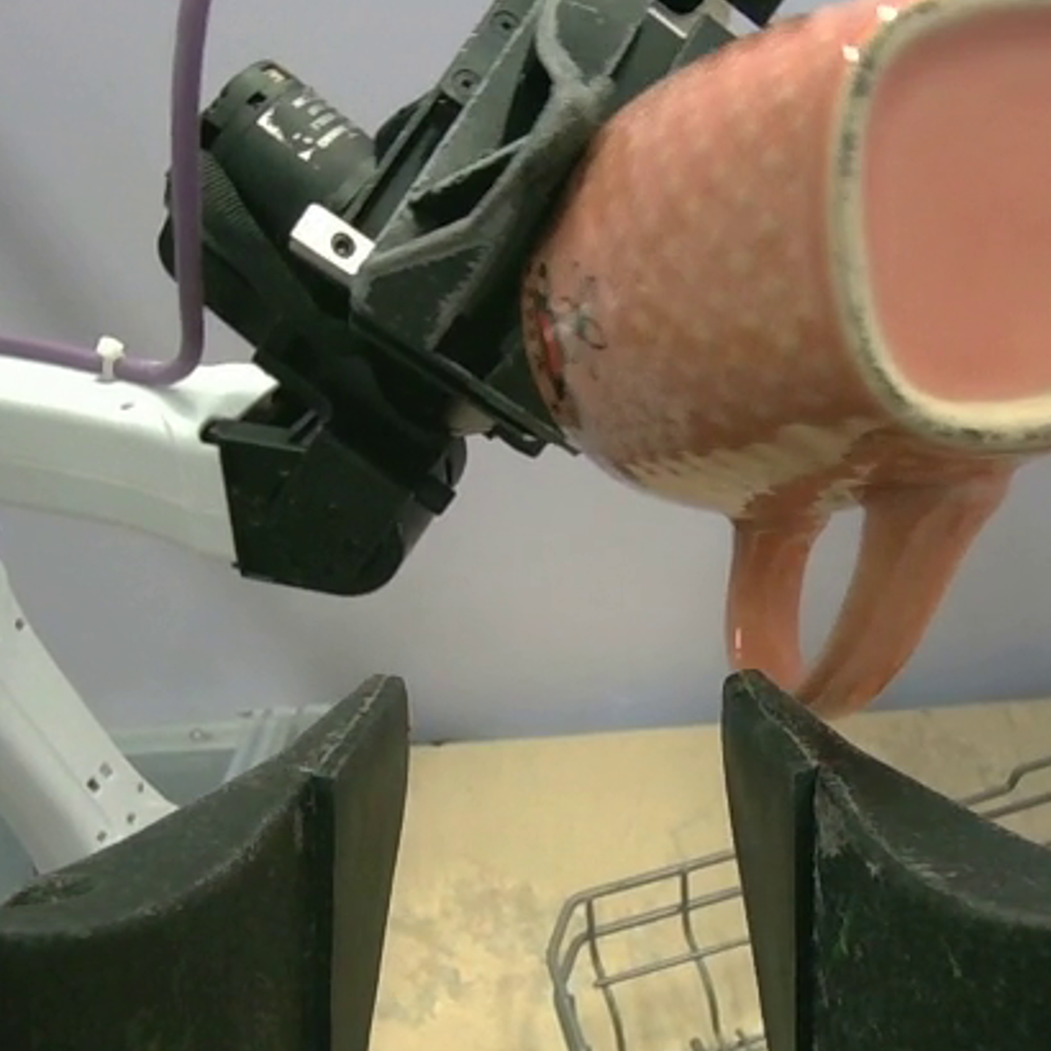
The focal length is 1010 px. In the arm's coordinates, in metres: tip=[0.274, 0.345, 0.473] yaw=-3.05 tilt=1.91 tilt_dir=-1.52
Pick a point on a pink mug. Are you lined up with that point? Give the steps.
Pink mug: at (893, 252)
Going straight down, the gripper lands: below the image
Gap right in the image ≈ 0.037 m
Gap up in the image ≈ -0.026 m (as if seen from straight overhead; perspective puts the point's pixel above the landing spot)
Image right, in the arm's axes = (cos(yaw), sin(yaw)) = (cos(-3.05), sin(-3.05)) = (-0.996, -0.091)
Image up, in the arm's axes = (-sin(yaw), cos(yaw)) = (0.091, -0.996)
Move = gap right × image right + gap up × image up = 0.037 × (-0.996, -0.091) + (-0.026) × (0.091, -0.996) = (-0.039, 0.023) m
New position = tip + move = (0.274, 0.345) + (-0.039, 0.023) = (0.235, 0.368) m
Distance to move = √((-0.039)² + 0.023²) = 0.045 m
Lined up (within 0.02 m)? 0.045 ≥ 0.02, so no
